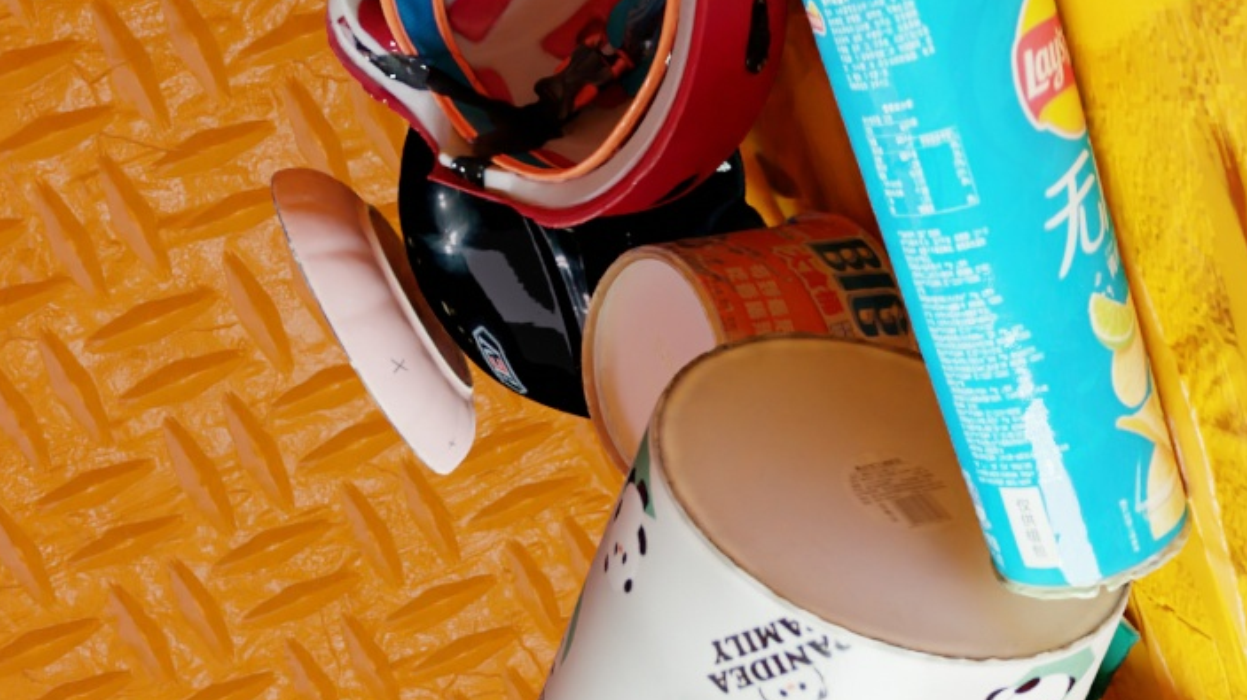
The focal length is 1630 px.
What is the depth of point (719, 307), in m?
0.76
